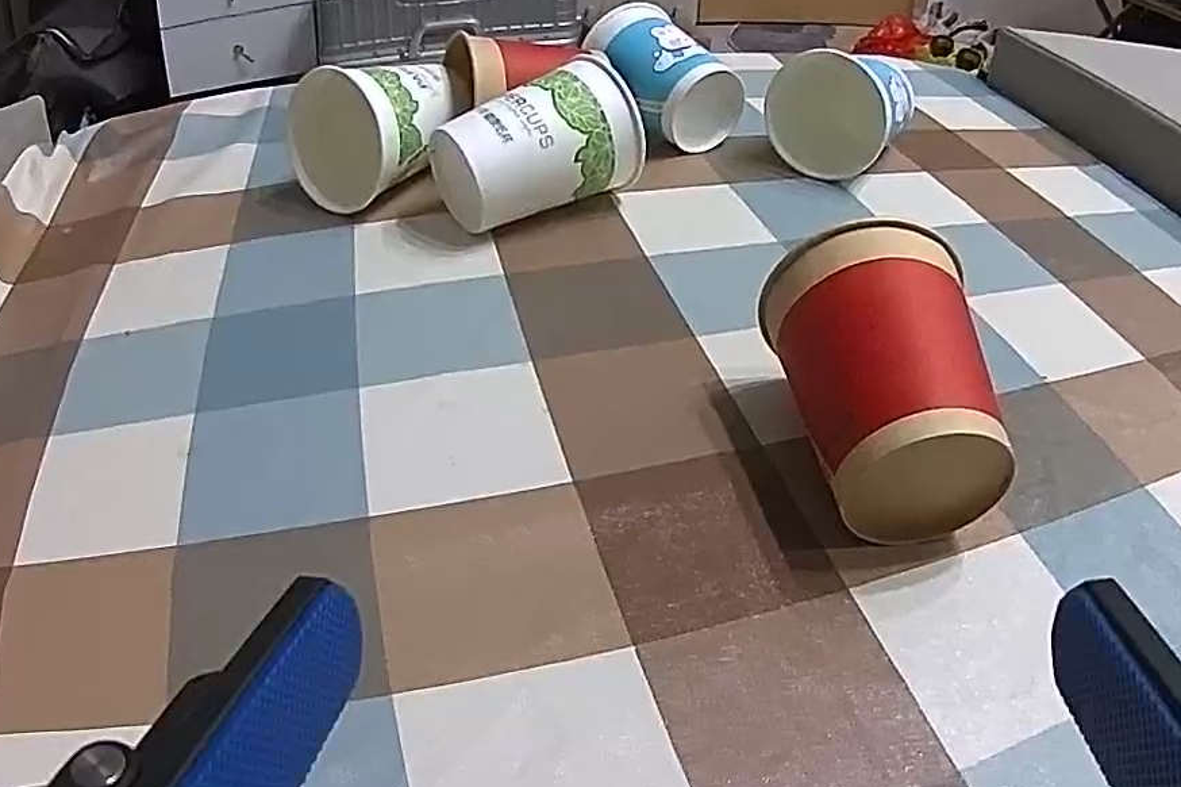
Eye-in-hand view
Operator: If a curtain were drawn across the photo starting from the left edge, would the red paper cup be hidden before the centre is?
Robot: no
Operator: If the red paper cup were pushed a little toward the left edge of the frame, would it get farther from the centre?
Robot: no
